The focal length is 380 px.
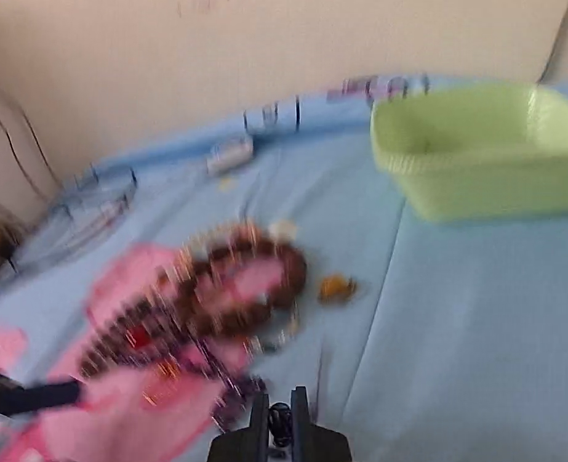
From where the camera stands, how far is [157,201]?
465 mm

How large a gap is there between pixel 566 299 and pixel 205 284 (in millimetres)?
238

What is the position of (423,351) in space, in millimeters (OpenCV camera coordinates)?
(67, 55, 165)

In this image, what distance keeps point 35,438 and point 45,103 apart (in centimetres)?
67.0

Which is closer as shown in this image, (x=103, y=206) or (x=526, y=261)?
(x=526, y=261)

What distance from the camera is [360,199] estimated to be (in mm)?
296

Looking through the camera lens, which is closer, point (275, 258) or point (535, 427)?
point (535, 427)

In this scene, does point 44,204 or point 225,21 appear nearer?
point 225,21

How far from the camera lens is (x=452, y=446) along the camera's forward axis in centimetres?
12.1

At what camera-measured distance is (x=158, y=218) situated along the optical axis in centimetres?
41.5

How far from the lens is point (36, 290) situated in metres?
0.407

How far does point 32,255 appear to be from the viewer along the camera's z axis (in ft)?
1.754

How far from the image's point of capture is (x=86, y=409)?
208mm

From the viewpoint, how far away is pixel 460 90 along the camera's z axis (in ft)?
1.044

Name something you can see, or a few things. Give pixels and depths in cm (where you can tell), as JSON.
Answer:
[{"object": "brown wooden-bead bracelet", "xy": [252, 284]}, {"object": "amber pendant", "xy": [336, 287], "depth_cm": 21.3}]

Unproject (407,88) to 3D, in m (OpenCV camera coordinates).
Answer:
(0.134, -0.163, 0.385)

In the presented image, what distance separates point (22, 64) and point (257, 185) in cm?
61.6

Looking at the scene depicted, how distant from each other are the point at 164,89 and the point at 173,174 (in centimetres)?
13.8
